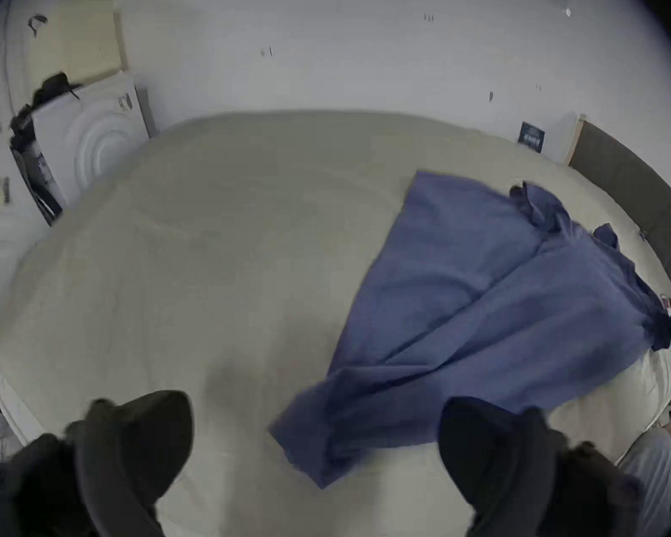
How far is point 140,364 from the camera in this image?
0.510ft

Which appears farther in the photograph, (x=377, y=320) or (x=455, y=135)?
(x=455, y=135)

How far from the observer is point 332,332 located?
7.48 inches

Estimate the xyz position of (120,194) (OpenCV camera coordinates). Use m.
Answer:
(-0.462, -0.175, 0.372)

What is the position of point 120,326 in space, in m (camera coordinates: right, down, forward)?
(-0.221, 0.056, 0.177)

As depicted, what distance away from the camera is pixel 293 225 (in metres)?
0.279

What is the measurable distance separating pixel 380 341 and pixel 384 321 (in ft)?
0.062

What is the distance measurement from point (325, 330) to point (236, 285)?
0.098 metres

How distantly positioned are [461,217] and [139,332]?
38.9 cm

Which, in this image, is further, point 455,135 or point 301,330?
point 455,135

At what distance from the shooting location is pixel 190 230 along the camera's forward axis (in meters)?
0.273

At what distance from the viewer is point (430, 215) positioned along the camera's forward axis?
11.50 inches

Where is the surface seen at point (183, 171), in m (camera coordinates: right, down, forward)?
(-0.307, -0.206, 0.408)

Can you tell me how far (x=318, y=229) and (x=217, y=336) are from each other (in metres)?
0.158

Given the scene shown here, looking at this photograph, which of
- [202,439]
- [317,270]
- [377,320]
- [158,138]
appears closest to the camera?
[202,439]

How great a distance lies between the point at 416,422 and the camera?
0.138 metres

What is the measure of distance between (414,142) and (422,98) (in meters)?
0.536

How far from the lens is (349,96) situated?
33.49 inches

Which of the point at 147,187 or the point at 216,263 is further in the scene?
the point at 147,187

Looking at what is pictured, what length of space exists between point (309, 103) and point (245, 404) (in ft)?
3.544

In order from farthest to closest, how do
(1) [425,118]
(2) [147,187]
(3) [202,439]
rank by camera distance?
(1) [425,118]
(2) [147,187]
(3) [202,439]

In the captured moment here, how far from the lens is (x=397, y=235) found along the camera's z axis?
267 mm

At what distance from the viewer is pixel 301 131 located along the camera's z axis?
0.562 metres
